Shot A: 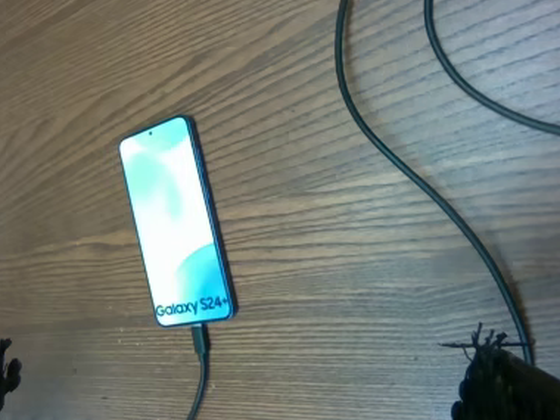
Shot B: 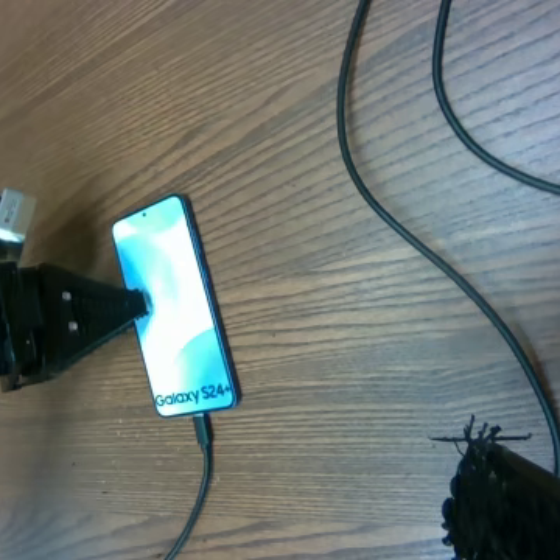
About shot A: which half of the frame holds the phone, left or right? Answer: left
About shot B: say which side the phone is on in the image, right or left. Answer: left
